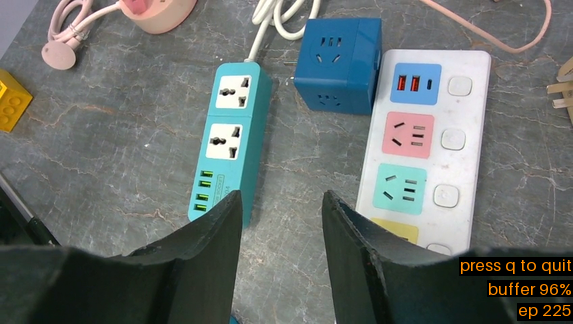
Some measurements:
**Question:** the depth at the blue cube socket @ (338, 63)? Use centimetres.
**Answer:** About 21.9 centimetres.

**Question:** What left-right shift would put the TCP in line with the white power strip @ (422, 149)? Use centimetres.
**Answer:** 10.2 centimetres right.

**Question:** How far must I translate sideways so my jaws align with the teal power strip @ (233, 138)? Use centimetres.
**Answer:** 4.5 centimetres left.

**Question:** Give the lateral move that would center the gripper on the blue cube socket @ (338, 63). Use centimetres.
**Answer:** 4.1 centimetres right.

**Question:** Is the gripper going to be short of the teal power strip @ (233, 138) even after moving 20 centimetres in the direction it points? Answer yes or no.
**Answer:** No.

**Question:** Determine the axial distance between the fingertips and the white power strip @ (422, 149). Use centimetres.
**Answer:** About 6.2 centimetres.

